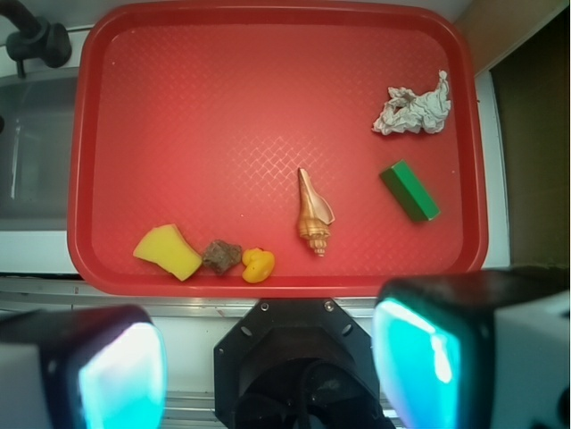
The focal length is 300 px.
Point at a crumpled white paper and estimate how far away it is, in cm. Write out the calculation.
Position in the image: (414, 108)
Edges: (384, 104), (450, 101)
Size in pixels = √((450 - 384)² + (104 - 101)²) = 66 px
Physical size ≈ 5.9 cm
Depth = focal length × physical size / size in pixels = 300 × 5.9 / 66 = 26.8 cm
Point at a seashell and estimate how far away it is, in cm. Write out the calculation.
Position in the image: (312, 214)
Edges: (300, 212), (332, 212)
Size in pixels = 332 - 300 = 32 px
Physical size ≈ 3.0 cm
Depth = focal length × physical size / size in pixels = 300 × 3.0 / 32 = 28.1 cm
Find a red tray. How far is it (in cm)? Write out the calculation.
Position in the image: (267, 89)
Edges: (73, 148), (481, 148)
Size in pixels = 481 - 73 = 408 px
Physical size ≈ 39.8 cm
Depth = focal length × physical size / size in pixels = 300 × 39.8 / 408 = 29.3 cm
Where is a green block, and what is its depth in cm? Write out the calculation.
Position in the image: (410, 189)
Edges: (391, 166), (429, 220)
Size in pixels = √((429 - 391)² + (220 - 166)²) = 66 px
Physical size ≈ 5.9 cm
Depth = focal length × physical size / size in pixels = 300 × 5.9 / 66 = 26.8 cm
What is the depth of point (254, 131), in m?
0.292
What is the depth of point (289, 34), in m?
0.300
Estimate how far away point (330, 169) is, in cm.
29.0
